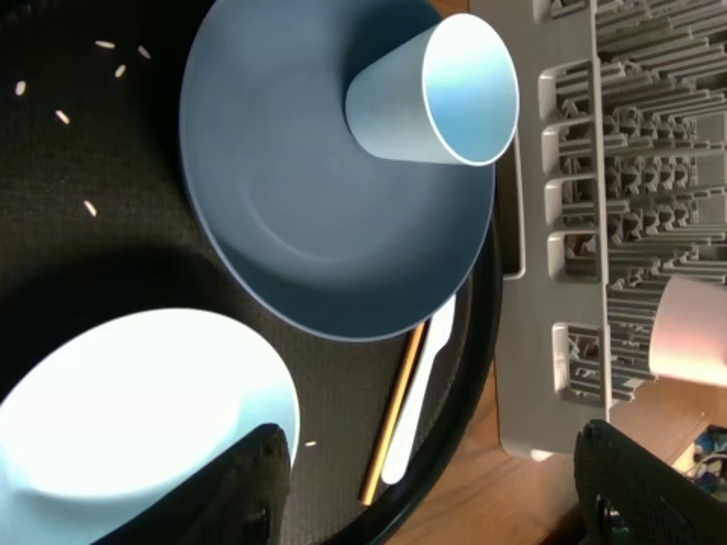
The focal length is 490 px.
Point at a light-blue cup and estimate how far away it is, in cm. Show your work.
Location: (458, 126)
Opposite edges: (368, 150), (512, 64)
Apparent size = sqrt((512 - 368)**2 + (150 - 64)**2) = 168 px
Actual size ~ 9.7 cm
Depth = focal length * actual size / apparent size = 490 * 9.7 / 168 = 28.3 cm
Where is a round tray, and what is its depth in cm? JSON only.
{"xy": [78, 249], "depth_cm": 21.1}
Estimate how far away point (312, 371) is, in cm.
29.8
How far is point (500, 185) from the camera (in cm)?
39.7
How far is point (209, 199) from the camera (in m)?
0.23
